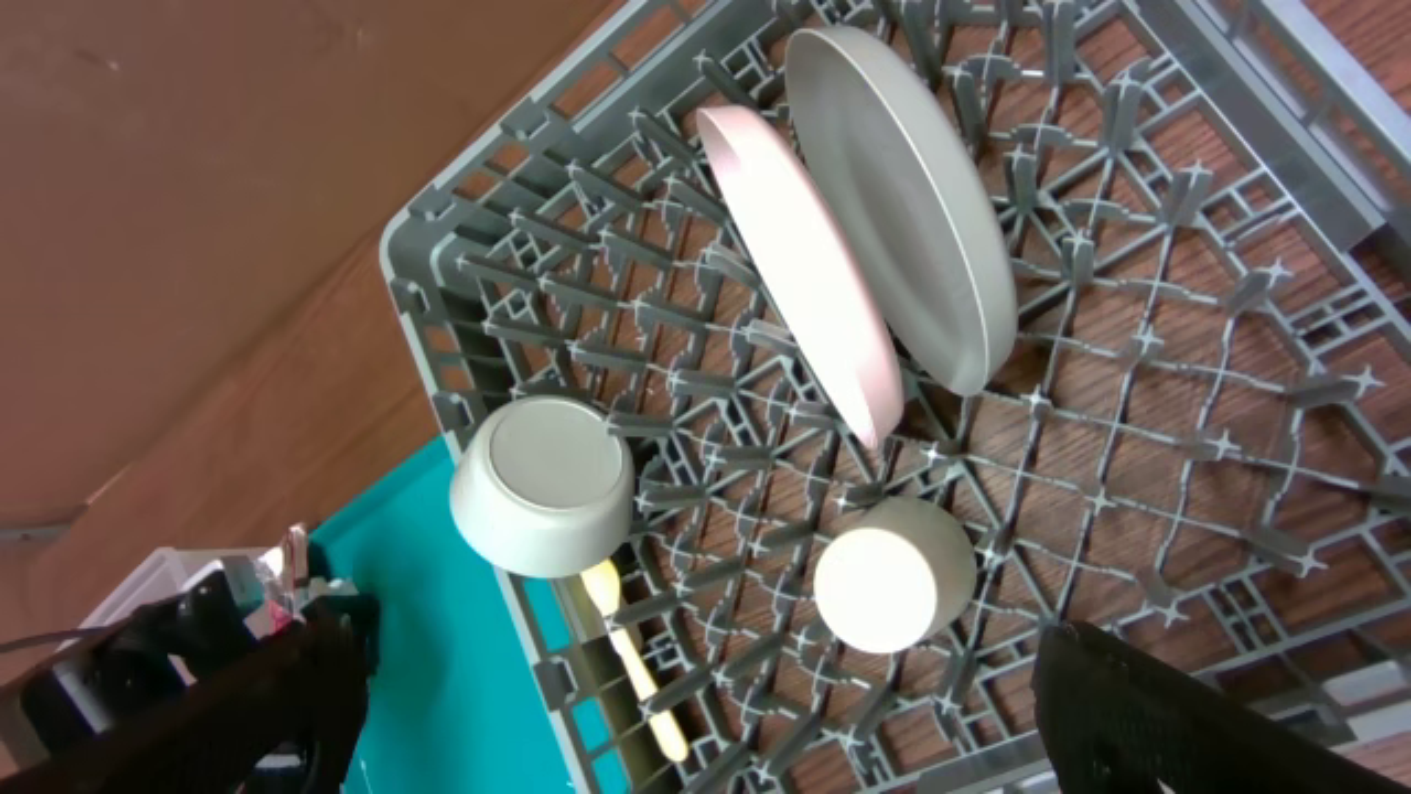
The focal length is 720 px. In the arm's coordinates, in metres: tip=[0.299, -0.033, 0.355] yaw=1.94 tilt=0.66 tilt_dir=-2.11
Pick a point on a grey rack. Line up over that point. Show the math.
Grey rack: at (1169, 466)
Spot straight below the gripper: (961, 496)
Offset right in the picture ≈ 0.102 m
Offset up in the picture ≈ 0.018 m
Picture right, in the arm's axes = (cos(yaw), sin(yaw)) = (cos(1.94), sin(1.94)) = (-0.361, 0.933)
Picture up, in the arm's axes = (-sin(yaw), cos(yaw)) = (-0.933, -0.361)
Move = offset right · picture right + offset up · picture up = 0.102 · (-0.361, 0.933) + 0.018 · (-0.933, -0.361) = (-0.054, 0.089) m
New position = tip + move = (0.299, -0.033) + (-0.054, 0.089) = (0.245, 0.056) m
Distance to move = √((-0.054)² + 0.089²) = 0.104 m
Lined up before the move (within 0.02 m)? 0.104 ≥ 0.02, so no
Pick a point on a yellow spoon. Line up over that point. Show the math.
Yellow spoon: at (600, 576)
Spot straight below the gripper: (961, 496)
Offset right in the picture ≈ -0.223 m
Offset up in the picture ≈ -0.058 m
Picture right, in the arm's axes = (cos(yaw), sin(yaw)) = (cos(1.94), sin(1.94)) = (-0.361, 0.933)
Picture up, in the arm's axes = (-sin(yaw), cos(yaw)) = (-0.933, -0.361)
Move = offset right · picture right + offset up · picture up = -0.223 · (-0.361, 0.933) + (-0.058) · (-0.933, -0.361) = (0.135, -0.187) m
New position = tip + move = (0.299, -0.033) + (0.135, -0.187) = (0.434, -0.220) m
Distance to move = √(0.135² + (-0.187)²) = 0.231 m
Lined up before the move (within 0.02 m)? 0.231 ≥ 0.02, so no
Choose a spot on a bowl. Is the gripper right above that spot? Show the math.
Bowl: at (541, 484)
Spot straight below the gripper: (961, 496)
Offset right in the picture ≈ -0.222 m
Offset up in the picture ≈ 0.005 m
Picture right, in the arm's axes = (cos(yaw), sin(yaw)) = (cos(1.94), sin(1.94)) = (-0.361, 0.933)
Picture up, in the arm's axes = (-sin(yaw), cos(yaw)) = (-0.933, -0.361)
Move = offset right · picture right + offset up · picture up = -0.222 · (-0.361, 0.933) + 0.005 · (-0.933, -0.361) = (0.075, -0.209) m
New position = tip + move = (0.299, -0.033) + (0.075, -0.209) = (0.374, -0.242) m
Distance to move = √(0.075² + (-0.209)²) = 0.222 m
Lined up (within 0.02 m)? 0.222 ≥ 0.02, so no
